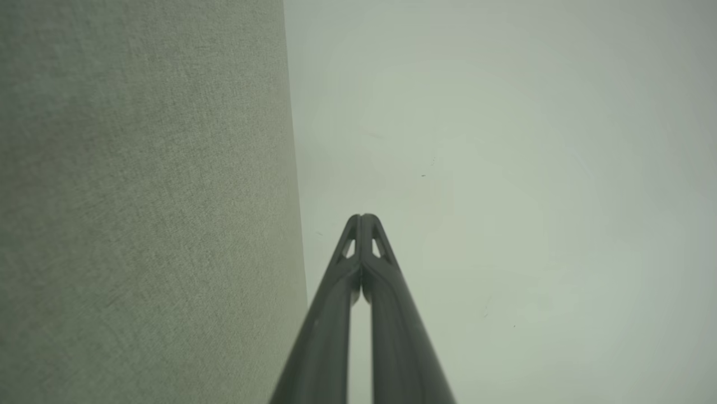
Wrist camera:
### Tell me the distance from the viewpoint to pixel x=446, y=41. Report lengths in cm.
About 48 centimeters.

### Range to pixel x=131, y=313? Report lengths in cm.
About 12 centimeters.

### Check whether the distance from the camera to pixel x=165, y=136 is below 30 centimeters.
Yep.

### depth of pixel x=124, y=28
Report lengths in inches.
About 4 inches.

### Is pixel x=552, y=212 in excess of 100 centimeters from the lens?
Nope.

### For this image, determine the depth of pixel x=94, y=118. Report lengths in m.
About 0.10 meters.

